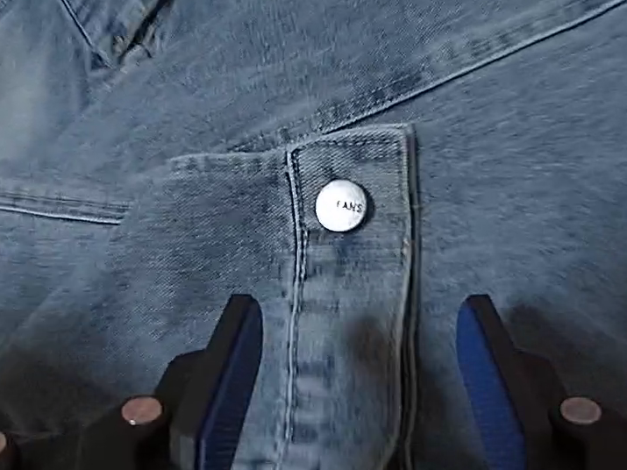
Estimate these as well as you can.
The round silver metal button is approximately 0.7 inches in width.
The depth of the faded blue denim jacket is 6.6 inches.
